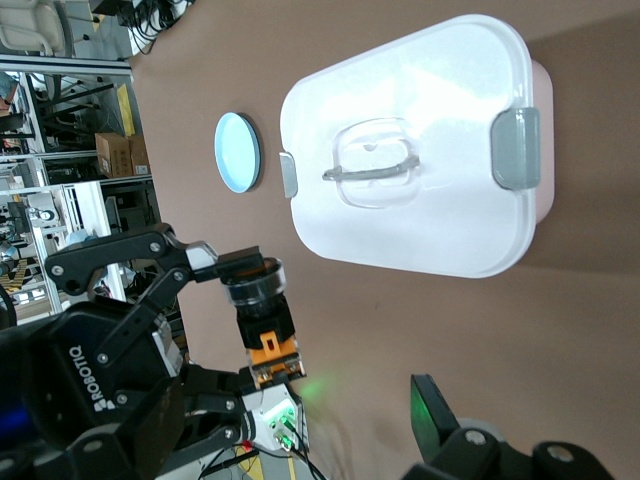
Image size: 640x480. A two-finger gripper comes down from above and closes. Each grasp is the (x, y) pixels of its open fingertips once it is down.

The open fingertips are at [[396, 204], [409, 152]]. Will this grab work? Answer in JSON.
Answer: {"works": false, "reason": "off_balance"}

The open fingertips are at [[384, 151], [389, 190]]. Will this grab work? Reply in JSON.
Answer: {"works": true}

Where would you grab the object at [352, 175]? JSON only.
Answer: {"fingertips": [[363, 161], [365, 188]]}

